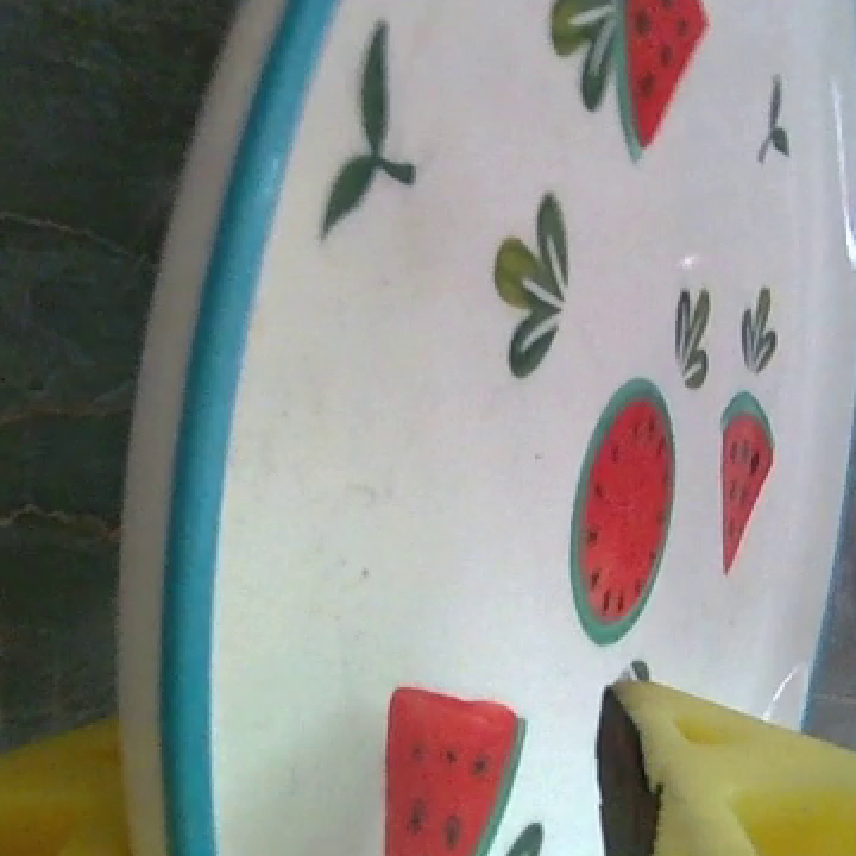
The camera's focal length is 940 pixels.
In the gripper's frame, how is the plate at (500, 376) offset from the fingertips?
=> right by 10 millimeters, up by 24 millimeters, forward by 33 millimeters
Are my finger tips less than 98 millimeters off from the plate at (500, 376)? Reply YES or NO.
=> YES
